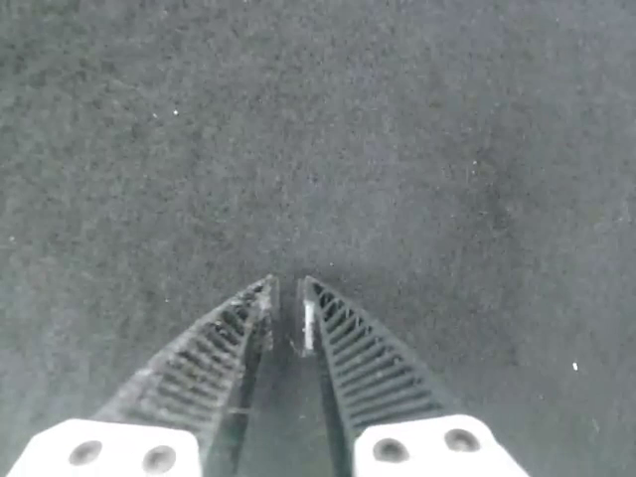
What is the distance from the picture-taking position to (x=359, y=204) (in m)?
0.136

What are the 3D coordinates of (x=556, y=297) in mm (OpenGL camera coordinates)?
(81, -22, -150)

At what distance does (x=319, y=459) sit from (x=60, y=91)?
0.406 feet

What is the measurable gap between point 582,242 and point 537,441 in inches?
2.65

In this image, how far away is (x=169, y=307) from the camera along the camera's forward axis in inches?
4.86

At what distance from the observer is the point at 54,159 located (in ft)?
0.386

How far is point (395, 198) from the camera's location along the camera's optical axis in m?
0.138

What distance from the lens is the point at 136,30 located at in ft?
0.402

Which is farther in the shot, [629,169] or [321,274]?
[629,169]

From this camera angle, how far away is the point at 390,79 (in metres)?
0.138

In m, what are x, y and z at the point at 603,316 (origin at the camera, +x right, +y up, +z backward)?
(0.099, -0.029, -0.154)

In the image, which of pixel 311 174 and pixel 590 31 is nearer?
pixel 311 174

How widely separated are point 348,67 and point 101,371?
0.360ft

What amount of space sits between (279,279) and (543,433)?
3.97 inches

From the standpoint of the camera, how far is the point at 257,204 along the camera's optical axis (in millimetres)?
129

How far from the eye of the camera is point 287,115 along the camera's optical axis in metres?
0.131

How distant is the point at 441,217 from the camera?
14.2 centimetres

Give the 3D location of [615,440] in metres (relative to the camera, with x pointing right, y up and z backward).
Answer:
(0.104, -0.071, -0.154)

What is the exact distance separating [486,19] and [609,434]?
0.145m

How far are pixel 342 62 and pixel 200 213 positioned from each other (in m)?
0.061

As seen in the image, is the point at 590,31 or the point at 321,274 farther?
the point at 590,31
